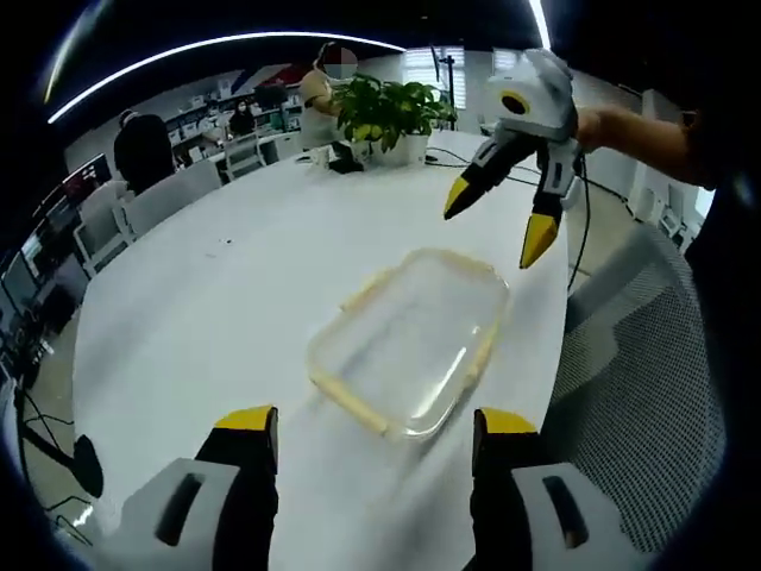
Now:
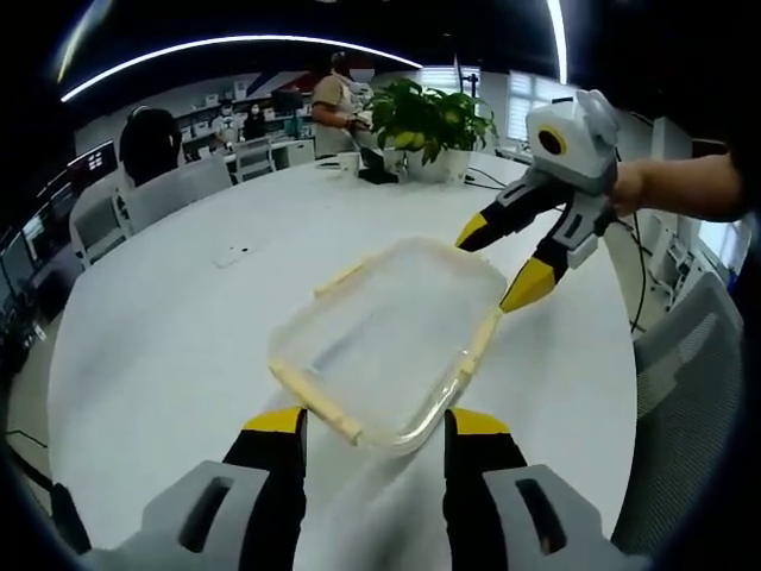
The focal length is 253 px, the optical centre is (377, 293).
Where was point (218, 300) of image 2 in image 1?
[211, 279]
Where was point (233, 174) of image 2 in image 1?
[224, 172]
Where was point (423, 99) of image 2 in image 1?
[378, 93]
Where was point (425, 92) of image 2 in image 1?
[381, 86]
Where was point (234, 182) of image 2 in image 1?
[225, 181]
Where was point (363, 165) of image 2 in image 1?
[335, 157]
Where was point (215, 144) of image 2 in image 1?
[204, 144]
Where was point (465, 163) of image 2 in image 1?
[423, 146]
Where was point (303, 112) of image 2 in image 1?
[289, 104]
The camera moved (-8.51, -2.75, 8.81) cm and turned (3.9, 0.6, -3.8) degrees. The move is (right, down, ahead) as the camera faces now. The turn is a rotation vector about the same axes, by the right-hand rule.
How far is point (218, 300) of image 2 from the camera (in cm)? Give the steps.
In image 1: (211, 279)
Lens distortion: too large to triangulate
Depth ~ 27.7 cm
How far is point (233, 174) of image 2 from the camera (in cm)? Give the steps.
In image 1: (224, 172)
Lens distortion: too large to triangulate
Depth ~ 240.9 cm
